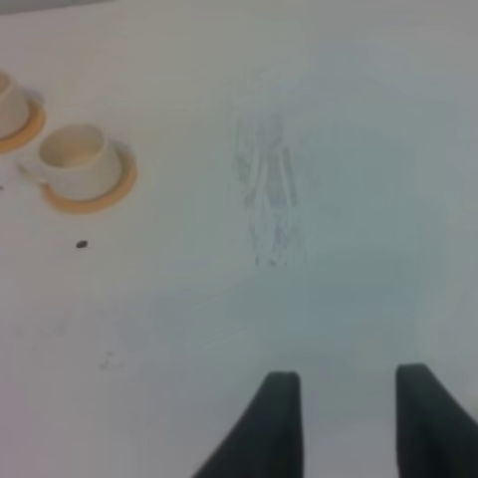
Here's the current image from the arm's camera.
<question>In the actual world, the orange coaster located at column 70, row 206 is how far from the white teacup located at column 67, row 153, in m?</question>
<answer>0.043</answer>
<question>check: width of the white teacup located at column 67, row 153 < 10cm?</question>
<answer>yes</answer>
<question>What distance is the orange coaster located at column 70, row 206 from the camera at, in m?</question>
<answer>0.470</answer>
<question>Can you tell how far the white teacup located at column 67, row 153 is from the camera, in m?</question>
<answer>0.478</answer>
